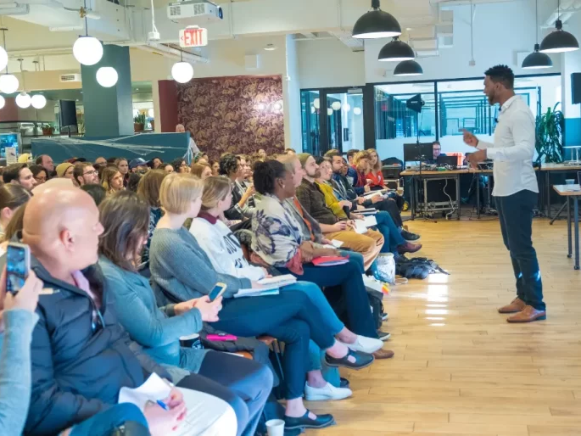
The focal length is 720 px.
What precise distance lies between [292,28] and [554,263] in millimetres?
5154

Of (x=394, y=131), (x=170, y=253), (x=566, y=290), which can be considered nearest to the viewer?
(x=170, y=253)

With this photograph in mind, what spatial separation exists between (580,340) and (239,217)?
2.60 meters

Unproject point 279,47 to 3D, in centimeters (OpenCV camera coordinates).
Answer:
(-22, -346, 1450)

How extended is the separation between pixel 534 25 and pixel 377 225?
8.31 meters

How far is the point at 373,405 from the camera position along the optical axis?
12.0 feet

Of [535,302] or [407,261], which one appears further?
[407,261]

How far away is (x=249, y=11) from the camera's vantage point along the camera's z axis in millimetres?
10385

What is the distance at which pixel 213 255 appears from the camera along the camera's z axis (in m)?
3.52

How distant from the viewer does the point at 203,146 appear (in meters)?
15.3

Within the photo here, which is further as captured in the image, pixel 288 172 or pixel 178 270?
pixel 288 172

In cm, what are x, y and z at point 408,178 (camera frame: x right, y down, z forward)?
(213, -71, 1293)

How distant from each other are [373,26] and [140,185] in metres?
3.78

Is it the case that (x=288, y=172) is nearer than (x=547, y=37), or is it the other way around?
(x=288, y=172)

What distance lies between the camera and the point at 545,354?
4.37 meters

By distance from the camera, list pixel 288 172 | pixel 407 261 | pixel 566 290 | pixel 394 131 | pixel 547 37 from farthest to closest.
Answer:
pixel 394 131, pixel 547 37, pixel 407 261, pixel 566 290, pixel 288 172

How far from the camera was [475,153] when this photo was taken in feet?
16.3

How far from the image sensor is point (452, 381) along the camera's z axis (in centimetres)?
397

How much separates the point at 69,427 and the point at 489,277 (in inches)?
210

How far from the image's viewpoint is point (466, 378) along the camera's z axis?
4.00m

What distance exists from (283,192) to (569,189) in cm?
384

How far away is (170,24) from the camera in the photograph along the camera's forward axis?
10521 mm

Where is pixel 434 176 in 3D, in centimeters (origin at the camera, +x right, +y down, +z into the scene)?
(233, -67, 1157)
